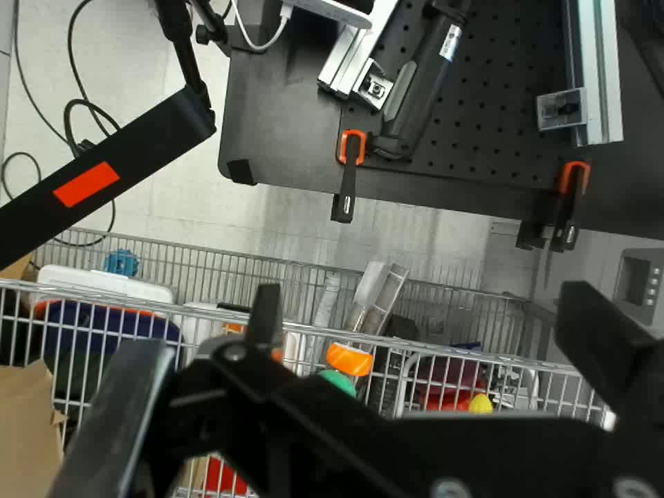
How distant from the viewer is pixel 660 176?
63.8 cm

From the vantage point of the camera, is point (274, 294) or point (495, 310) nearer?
point (274, 294)

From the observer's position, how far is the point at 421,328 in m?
1.379

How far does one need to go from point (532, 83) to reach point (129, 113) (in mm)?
1092

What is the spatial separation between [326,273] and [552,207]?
29.60 inches

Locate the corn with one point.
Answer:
(481, 403)

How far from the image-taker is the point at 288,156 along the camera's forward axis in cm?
64.1

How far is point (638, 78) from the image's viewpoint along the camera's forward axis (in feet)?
2.048

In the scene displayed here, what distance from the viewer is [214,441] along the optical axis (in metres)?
0.115

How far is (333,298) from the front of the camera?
125.6cm

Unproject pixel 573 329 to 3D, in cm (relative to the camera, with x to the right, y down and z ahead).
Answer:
(7.3, 2.4, 15.3)

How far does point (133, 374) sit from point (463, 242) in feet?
4.507

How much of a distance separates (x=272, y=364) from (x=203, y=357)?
0.058 ft

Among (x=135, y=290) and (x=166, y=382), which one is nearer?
(x=166, y=382)

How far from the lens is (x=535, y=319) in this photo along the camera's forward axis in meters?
1.318

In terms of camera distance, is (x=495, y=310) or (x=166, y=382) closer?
(x=166, y=382)

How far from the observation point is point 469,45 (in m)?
0.606

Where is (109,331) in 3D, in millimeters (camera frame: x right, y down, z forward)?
(-431, 160, 982)
